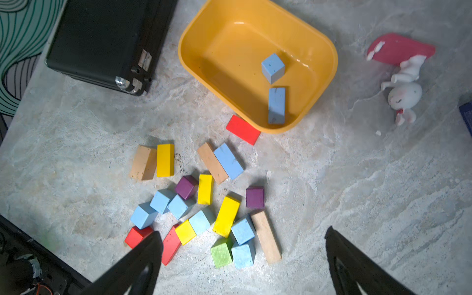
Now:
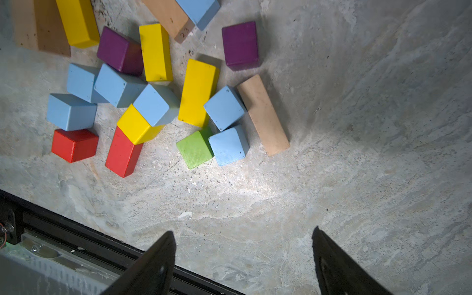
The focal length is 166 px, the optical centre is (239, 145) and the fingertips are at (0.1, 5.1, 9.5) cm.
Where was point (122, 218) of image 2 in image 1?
out of view
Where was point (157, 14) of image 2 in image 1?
[211, 170]
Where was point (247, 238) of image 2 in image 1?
out of view
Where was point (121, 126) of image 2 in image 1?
[177, 231]
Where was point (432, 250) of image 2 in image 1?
out of view
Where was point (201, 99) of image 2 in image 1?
[228, 220]
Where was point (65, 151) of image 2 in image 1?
[133, 242]
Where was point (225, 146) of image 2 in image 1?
[241, 255]
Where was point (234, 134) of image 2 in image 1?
[247, 248]
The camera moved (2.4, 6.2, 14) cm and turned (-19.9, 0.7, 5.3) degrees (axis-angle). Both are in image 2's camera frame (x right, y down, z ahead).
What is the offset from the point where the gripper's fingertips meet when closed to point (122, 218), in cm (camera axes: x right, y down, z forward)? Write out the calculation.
Match in image 1: out of view, so can't triangulate
Estimated depth ≈ 24.4 cm
Right of the camera ≈ -17.3 cm
Down from the camera ≈ 10.1 cm
From the fingertips = (right, down, depth) - fingertips = (-17.3, 10.1, 24.4) - (0.1, 5.1, 9.5) = (-17.4, 5.0, 14.9) cm
Between the fingers? no
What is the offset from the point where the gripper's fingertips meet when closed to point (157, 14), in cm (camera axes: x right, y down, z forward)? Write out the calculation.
Match in image 1: (211, 170)
Lens distortion: small, but non-square pixels can throw off triangulation
Estimated depth ≈ 16.2 cm
Right of the camera ≈ -8.1 cm
Down from the camera ≈ -12.0 cm
From the fingertips = (right, down, depth) - fingertips = (-8.1, -12.0, 16.2) - (0.1, 5.1, 9.5) = (-8.2, -17.1, 6.7) cm
Between the fingers? no
